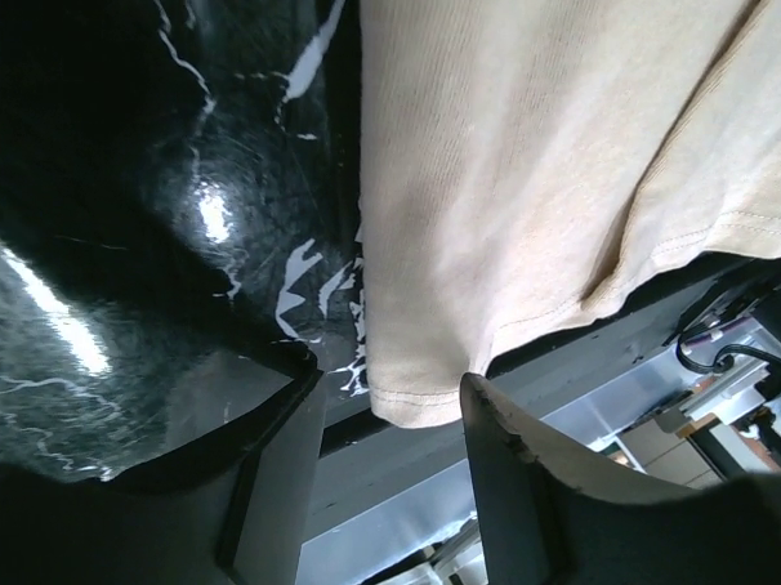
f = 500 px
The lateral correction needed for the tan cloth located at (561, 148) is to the right.
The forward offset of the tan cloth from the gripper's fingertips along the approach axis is 20 mm.
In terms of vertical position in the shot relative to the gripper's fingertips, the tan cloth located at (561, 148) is further up.
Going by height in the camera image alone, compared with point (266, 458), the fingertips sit higher.
